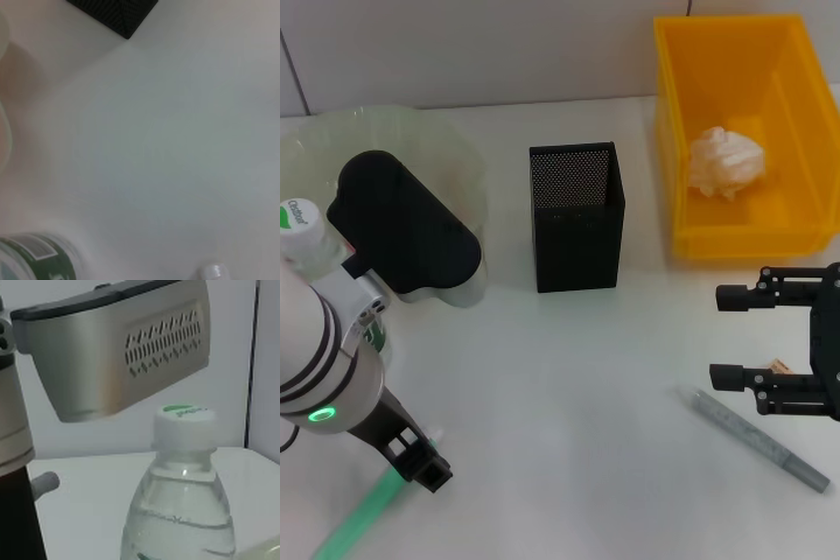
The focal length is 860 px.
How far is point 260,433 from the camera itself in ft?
3.30

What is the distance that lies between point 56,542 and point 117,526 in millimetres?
67

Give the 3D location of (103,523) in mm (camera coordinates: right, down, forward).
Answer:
(-33, 93, 777)

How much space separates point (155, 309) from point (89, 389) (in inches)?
1.95

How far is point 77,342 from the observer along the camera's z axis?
0.35m

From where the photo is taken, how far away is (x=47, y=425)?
3.090ft

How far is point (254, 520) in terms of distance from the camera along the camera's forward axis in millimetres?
804

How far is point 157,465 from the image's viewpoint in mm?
450

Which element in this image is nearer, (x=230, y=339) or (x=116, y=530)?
(x=116, y=530)

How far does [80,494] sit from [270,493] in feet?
0.62

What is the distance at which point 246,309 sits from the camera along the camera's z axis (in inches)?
38.81

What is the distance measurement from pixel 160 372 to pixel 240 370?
2.067 ft

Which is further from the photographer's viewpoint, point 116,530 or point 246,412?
point 246,412

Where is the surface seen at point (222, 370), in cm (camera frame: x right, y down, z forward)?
(9.3, -5.6, 99.8)

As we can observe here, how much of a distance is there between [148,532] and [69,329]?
0.455 ft

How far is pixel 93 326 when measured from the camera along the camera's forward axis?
1.161 feet

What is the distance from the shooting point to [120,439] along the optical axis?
97.8 centimetres

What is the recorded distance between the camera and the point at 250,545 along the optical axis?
2.455 feet

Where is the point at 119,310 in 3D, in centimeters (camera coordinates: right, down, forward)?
(-0.9, -4.6, 36.1)

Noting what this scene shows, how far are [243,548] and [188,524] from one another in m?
0.30
